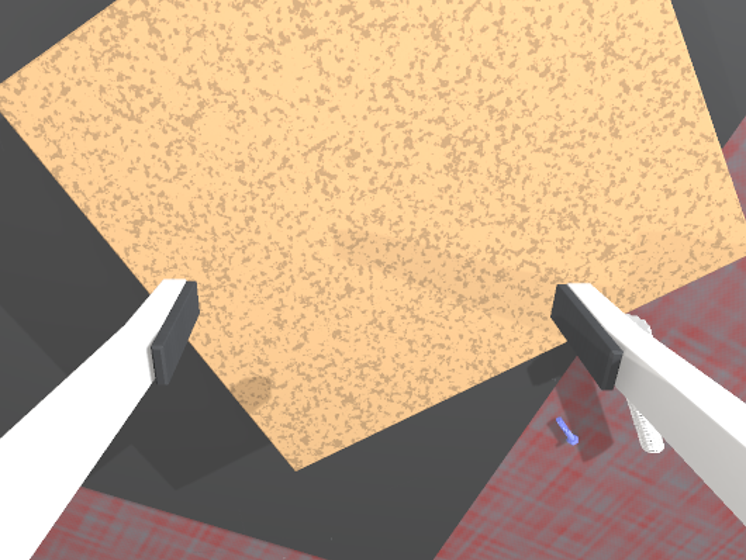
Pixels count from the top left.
**Question:** How far forward, along the gripper's axis, is the box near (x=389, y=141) from the tips of the jaws? Report lengths in centimeters.
**Answer:** 5.4 centimeters

**Question:** If we only count the gripper's forward direction, how far is the bolt near (x=567, y=432) from the fingertips? Report lengths in centimeters.
**Answer:** 9.4 centimeters

**Question:** how should u move the fingers to reach the point at (x=273, y=374) (side, height, depth)
Report lengths in centimeters.
**Answer:** left 3.2 centimeters / down 6.2 centimeters / forward 5.0 centimeters

**Question:** Would the point at (x=428, y=241) remain out ahead of the end effector after it moves 3 centimeters forward?
**Answer:** yes

**Question:** Robot self-check: advance 2 centimeters in gripper direction; still short of the point at (x=366, y=335)?
**Answer:** yes

